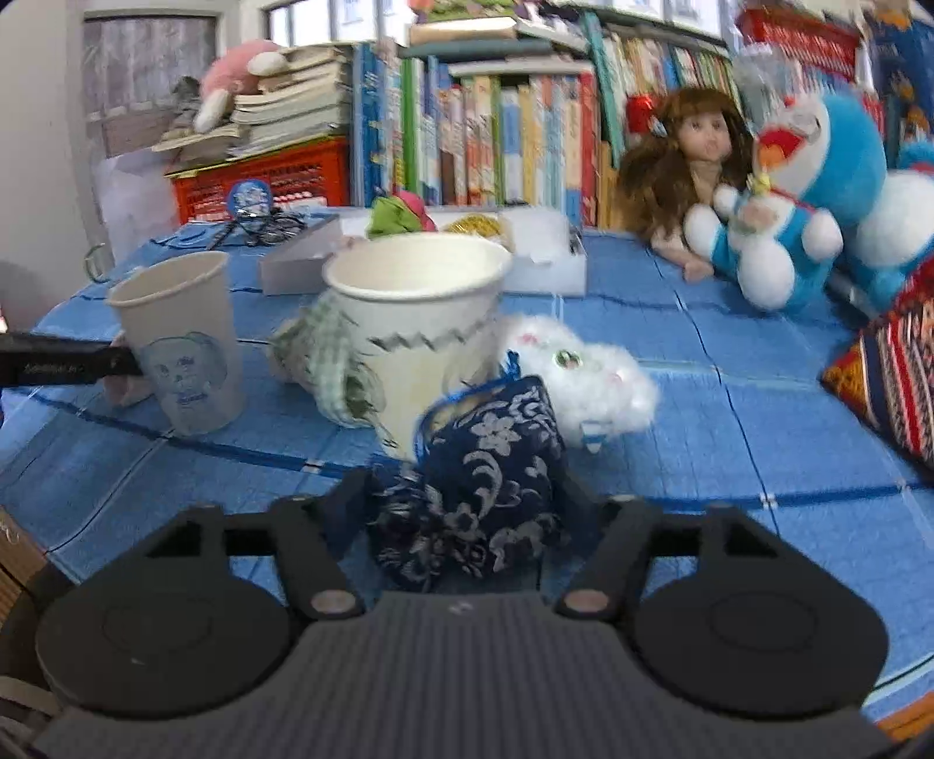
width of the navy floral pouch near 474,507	59mm
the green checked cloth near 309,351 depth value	211mm
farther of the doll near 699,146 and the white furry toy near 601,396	the doll
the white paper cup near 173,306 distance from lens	177mm
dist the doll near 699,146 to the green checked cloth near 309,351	462mm
